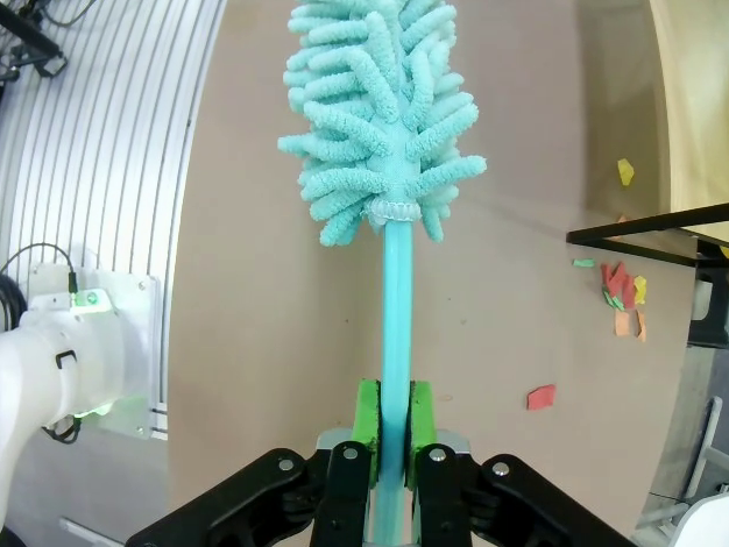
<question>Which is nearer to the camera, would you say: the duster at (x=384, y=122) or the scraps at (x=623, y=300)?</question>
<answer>The duster</answer>
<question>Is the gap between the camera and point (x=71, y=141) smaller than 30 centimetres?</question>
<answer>No</answer>
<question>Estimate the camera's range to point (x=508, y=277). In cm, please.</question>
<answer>38.0 centimetres</answer>
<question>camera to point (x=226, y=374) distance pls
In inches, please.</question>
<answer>16.0 inches</answer>
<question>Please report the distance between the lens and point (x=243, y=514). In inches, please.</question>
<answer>3.3 inches</answer>
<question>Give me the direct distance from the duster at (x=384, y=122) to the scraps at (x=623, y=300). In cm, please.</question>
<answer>35.6 centimetres</answer>
